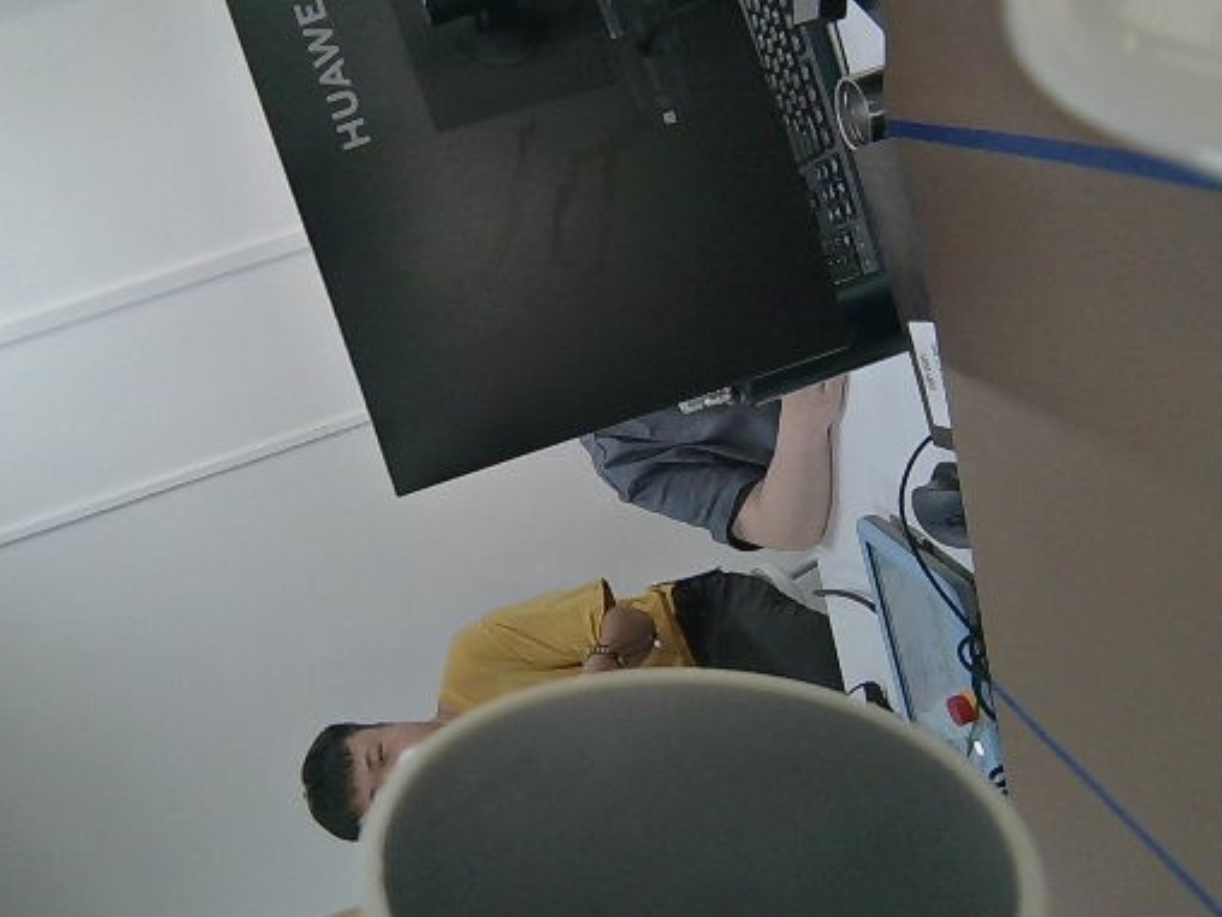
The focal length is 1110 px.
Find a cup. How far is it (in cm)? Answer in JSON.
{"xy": [645, 853], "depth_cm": 17.4}
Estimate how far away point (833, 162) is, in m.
0.95
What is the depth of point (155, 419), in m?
2.48
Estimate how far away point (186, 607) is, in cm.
260.7
